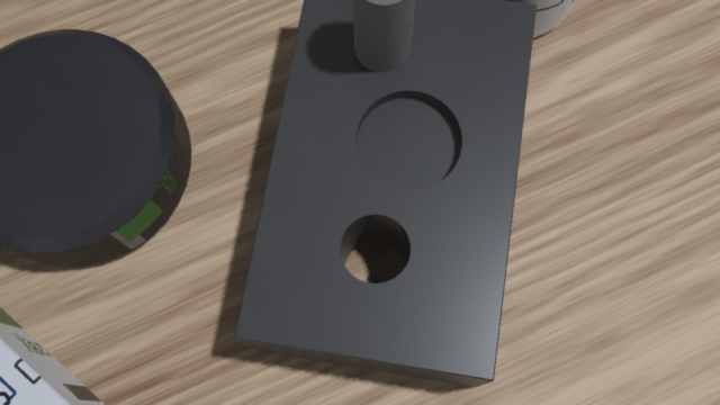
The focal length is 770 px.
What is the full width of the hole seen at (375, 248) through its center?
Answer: Approx. 2.3 cm.
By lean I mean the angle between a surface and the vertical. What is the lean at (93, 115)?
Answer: Approx. 90 degrees.
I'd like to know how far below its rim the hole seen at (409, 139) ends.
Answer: Approx. 0.6 cm.
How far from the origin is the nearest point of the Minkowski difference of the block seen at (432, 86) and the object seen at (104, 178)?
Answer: Approx. 3.7 cm.
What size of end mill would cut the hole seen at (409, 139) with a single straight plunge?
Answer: Approx. 3.6 cm.
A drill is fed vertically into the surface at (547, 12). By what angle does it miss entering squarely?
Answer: Approx. 90 degrees.
